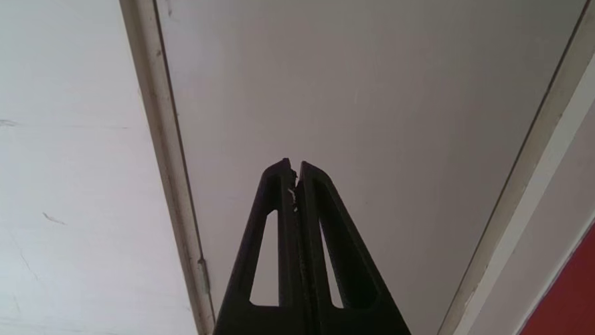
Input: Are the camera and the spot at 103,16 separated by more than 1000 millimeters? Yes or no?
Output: No
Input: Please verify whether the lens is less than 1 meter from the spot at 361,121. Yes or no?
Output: Yes
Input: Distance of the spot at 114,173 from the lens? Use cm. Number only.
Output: 67
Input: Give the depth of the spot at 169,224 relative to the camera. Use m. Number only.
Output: 0.74
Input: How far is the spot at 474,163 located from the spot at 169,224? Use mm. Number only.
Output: 498
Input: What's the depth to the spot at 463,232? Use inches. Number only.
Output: 30
